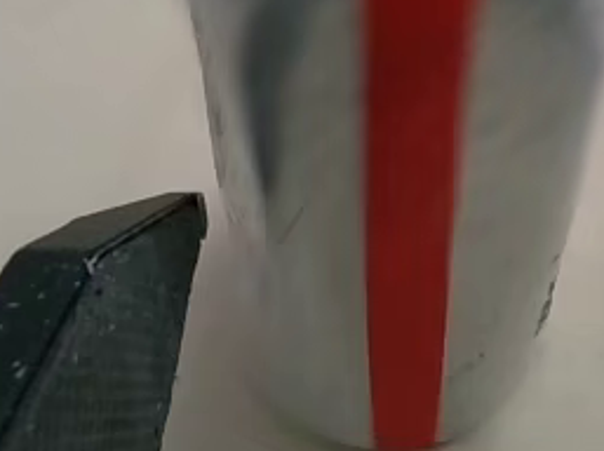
Depth-wise, the spot at (428, 419) or the spot at (106, 412): which comes first? -> the spot at (106, 412)
Depth to the spot at (149, 311), please. In centimeters, please. -> 8.8 cm
How far is the spot at (428, 419) from the spot at (318, 48) (centimeters)? -> 6.9 cm
Estimate the camera's range to the spot at (318, 48). In centimeters, please. -> 7.5 cm
